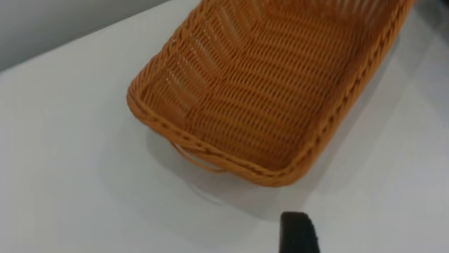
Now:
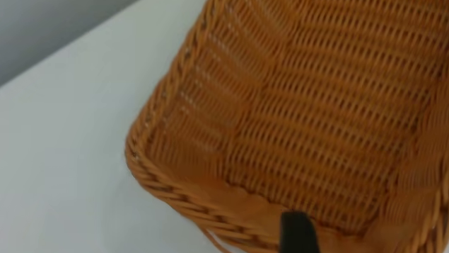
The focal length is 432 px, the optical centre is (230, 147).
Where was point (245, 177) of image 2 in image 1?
[204, 135]
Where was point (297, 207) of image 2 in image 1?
[236, 156]
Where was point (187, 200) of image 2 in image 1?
[166, 126]
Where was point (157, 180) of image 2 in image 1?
[147, 114]
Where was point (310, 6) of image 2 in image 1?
[261, 30]
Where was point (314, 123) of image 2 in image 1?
[254, 104]
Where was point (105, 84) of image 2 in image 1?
[106, 67]
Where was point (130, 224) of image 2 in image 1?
[115, 163]
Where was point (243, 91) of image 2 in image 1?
[209, 78]
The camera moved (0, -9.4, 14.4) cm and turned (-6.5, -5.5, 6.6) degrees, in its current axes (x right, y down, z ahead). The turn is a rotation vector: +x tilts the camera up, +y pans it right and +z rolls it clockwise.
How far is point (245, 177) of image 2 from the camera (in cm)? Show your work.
Match in image 1: (204, 135)
Lens distortion: small
Without the rotation = (204, 135) rotated by (6.5, 5.5, -6.6) degrees = (241, 86)
Shift in y = 86 − 177 = -91 px
Pixels from centre = 86 − 147 = -61 px
Depth = (focal length × move down − pixels from centre × move ahead) / shift = (432 × (-9.4) − (-61) × 14.4) / (-91) = (-4060.8 − (-878.4)) / (-91) = -3182.4 / (-91) = 35.0 cm
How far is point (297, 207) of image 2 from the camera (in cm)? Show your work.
Match in image 1: (236, 156)
Lens distortion: small
Without the rotation = (236, 156) rotated by (6.5, 5.5, -6.6) degrees = (276, 104)
Shift in y = 104 − 207 = -103 px
Pixels from centre = 104 − 147 = -43 px
Depth = (focal length × move down − pixels from centre × move ahead) / shift = (432 × (-9.4) − (-43) × 14.4) / (-103) = (-4060.8 − (-619.2)) / (-103) = -3441.6 / (-103) = 33.4 cm
